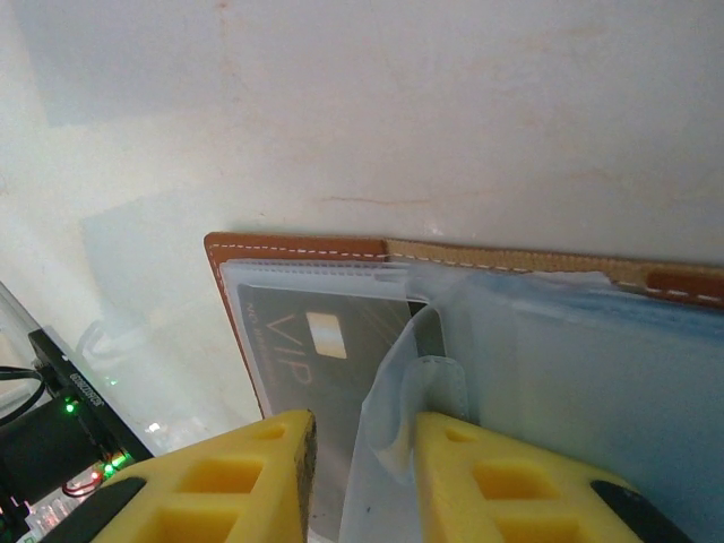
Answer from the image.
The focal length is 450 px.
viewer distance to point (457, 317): 0.077 metres
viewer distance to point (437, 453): 0.072 metres
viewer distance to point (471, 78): 0.064 metres
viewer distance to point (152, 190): 0.143 metres
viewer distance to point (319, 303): 0.098 metres
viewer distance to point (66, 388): 0.354 metres
